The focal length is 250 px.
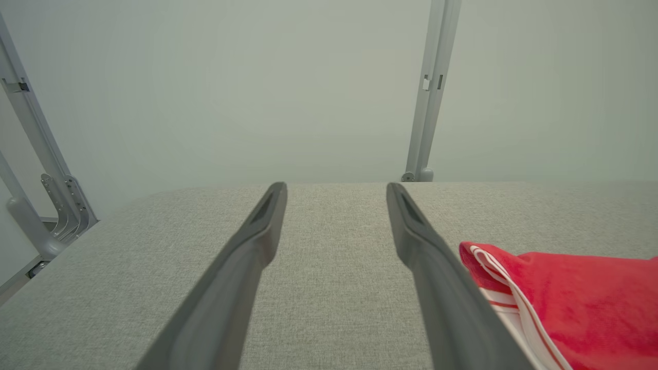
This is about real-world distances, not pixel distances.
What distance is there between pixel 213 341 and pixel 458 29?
2.348 ft

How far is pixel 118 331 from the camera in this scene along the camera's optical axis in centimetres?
19.4

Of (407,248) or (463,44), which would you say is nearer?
(407,248)

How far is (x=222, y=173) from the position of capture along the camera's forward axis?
711 millimetres

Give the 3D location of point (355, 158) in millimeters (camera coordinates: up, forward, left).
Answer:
(51, 701, -75)

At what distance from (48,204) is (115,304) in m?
0.853

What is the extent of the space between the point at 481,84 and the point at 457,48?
0.375ft

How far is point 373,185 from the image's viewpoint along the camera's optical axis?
16.43 inches

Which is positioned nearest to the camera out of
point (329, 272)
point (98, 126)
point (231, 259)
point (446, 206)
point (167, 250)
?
point (231, 259)

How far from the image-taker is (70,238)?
0.720 metres

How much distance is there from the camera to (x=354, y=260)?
25.4 centimetres

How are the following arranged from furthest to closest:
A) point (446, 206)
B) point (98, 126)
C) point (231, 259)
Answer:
point (98, 126), point (446, 206), point (231, 259)

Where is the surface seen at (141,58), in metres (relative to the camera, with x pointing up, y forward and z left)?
(0.274, 0.567, 0.437)

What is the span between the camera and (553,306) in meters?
0.177

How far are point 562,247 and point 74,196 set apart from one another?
112.0cm

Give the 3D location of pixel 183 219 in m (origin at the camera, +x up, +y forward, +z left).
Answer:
(-0.056, 0.324, 0.190)

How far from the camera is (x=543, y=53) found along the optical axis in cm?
59.2

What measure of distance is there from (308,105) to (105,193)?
2.194 ft

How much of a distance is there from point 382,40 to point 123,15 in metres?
0.575

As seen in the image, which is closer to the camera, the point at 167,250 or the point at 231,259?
the point at 231,259

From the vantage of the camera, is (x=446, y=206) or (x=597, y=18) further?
(x=597, y=18)

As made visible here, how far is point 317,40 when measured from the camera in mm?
564

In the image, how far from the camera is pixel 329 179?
0.728 m
